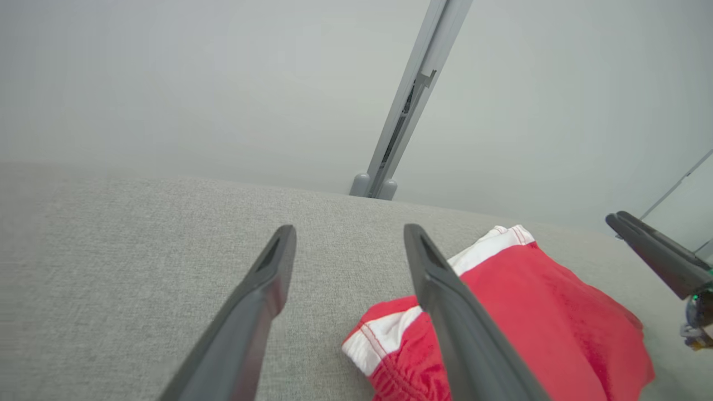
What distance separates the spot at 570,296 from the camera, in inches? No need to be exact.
Somewhere near 10 inches.

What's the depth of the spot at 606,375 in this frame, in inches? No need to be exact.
About 7 inches from the camera.

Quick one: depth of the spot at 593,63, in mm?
It's 587 millimetres away.

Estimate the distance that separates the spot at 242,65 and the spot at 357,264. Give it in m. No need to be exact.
Close to 0.45 metres.

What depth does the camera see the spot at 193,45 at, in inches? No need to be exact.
Around 18 inches.

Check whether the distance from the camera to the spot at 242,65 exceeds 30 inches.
no

